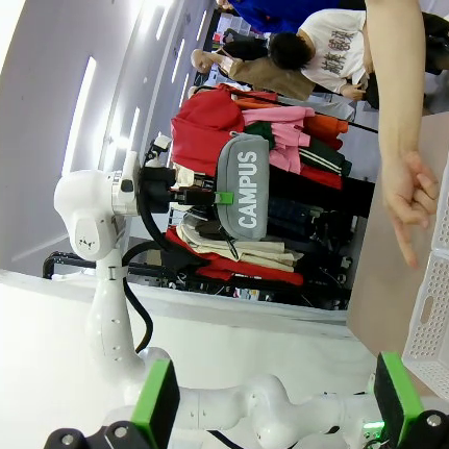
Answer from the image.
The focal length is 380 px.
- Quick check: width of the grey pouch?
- 0.10 m
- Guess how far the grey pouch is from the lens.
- 0.71 m
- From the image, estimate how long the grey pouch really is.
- 0.21 m
